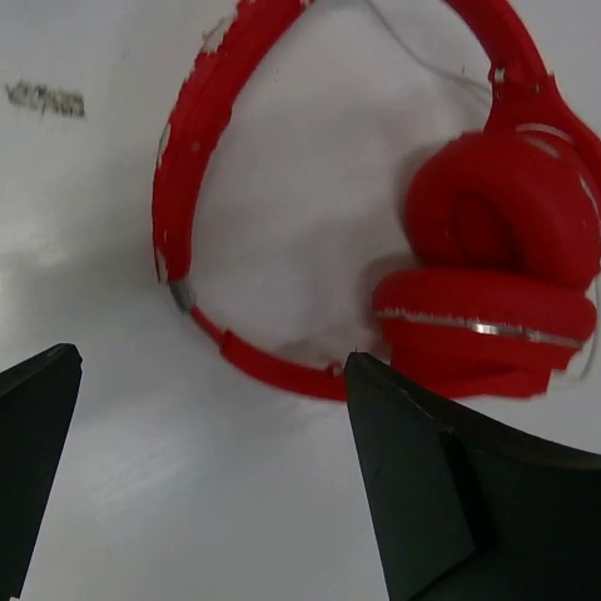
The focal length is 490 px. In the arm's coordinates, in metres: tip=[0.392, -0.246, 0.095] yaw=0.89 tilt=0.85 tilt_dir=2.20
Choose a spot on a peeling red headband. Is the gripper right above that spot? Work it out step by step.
Peeling red headband: pixel (244, 36)
Where the gripper would land: (167, 329)
Gap right in the image ≈ 0.020 m
Gap up in the image ≈ 0.110 m
Image right, in the arm's axes = (cos(yaw), sin(yaw)) = (cos(0.89), sin(0.89)) = (0.629, 0.777)
Image up, in the arm's axes = (-sin(yaw), cos(yaw)) = (-0.777, 0.629)
Move = gap right * image right + gap up * image up = 0.020 * (0.629, 0.777) + 0.110 * (-0.777, 0.629) = (-0.073, 0.085) m
Target = tip + move = (0.392, -0.246) + (-0.073, 0.085) = (0.319, -0.161) m
Distance to move = sqrt((-0.073)^2 + 0.085^2) = 0.112 m
Lined up (within 0.02 m)? 0.112 >= 0.02, so no
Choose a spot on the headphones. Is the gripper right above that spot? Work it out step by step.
Headphones: pixel (508, 209)
Where the gripper would land: (167, 329)
Gap right in the image ≈ 0.121 m
Gap up in the image ≈ 0.051 m
Image right, in the arm's axes = (cos(yaw), sin(yaw)) = (cos(0.89), sin(0.89)) = (0.629, 0.777)
Image up, in the arm's axes = (-sin(yaw), cos(yaw)) = (-0.777, 0.629)
Move = gap right * image right + gap up * image up = 0.121 * (0.629, 0.777) + 0.051 * (-0.777, 0.629) = (0.036, 0.126) m
Target = tip + move = (0.392, -0.246) + (0.036, 0.126) = (0.428, -0.120) m
Distance to move = sqrt(0.036^2 + 0.126^2) = 0.131 m
Lined up (within 0.02 m)? 0.131 >= 0.02, so no
